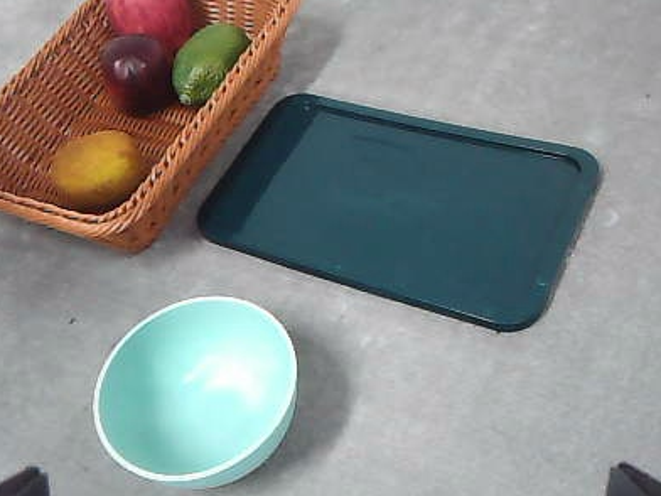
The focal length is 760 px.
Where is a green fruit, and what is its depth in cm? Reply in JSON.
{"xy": [214, 48], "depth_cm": 60.4}
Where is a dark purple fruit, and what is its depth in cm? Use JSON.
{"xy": [135, 61], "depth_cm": 60.7}
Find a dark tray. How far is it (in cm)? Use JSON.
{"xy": [435, 216], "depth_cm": 54.4}
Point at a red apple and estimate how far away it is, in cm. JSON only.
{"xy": [147, 2], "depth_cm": 63.5}
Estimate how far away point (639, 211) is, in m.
0.520
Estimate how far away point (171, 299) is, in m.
0.547
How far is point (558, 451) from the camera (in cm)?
43.4
